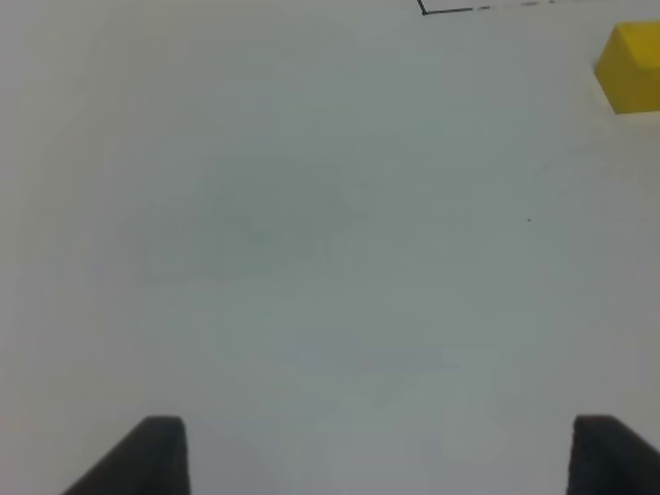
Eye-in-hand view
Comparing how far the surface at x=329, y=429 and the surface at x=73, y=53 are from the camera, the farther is the surface at x=73, y=53.
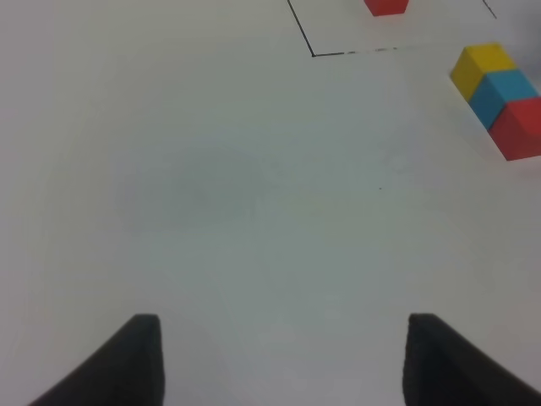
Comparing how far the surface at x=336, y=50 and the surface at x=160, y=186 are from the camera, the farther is the surface at x=336, y=50.
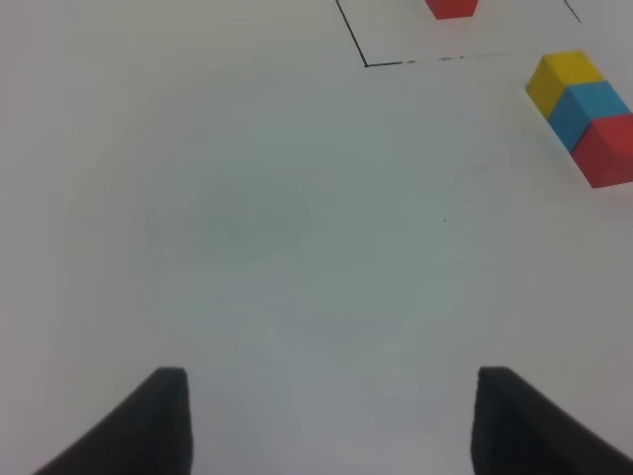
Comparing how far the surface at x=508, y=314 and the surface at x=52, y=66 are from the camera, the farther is the surface at x=52, y=66.
